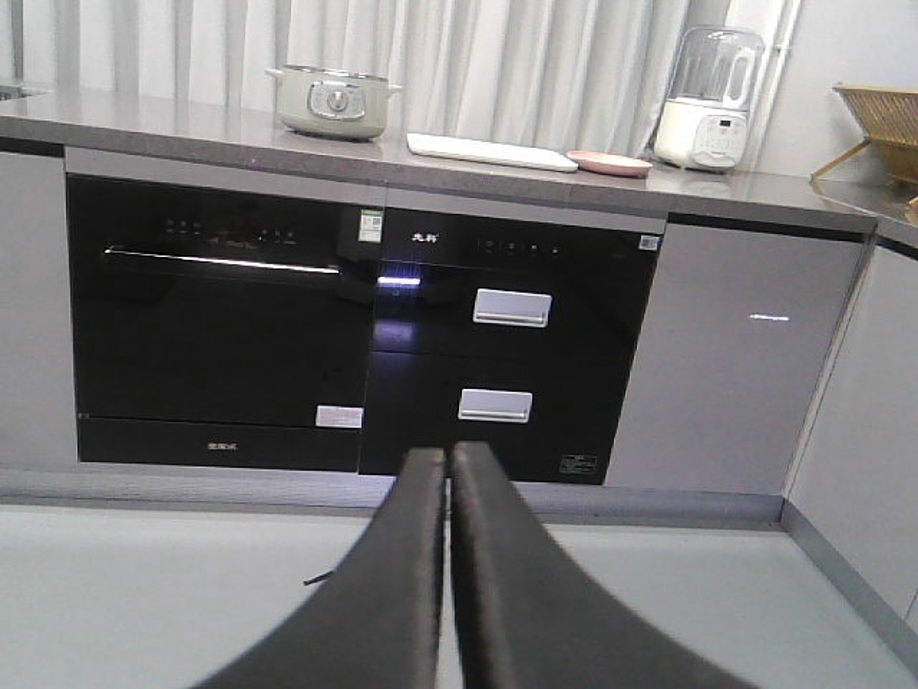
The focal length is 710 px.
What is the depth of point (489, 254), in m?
1.46
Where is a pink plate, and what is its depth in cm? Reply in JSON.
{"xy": [610, 161], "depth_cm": 163.8}
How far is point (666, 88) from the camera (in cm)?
198.1
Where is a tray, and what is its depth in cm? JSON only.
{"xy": [491, 151], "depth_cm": 164.3}
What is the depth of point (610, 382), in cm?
160.1
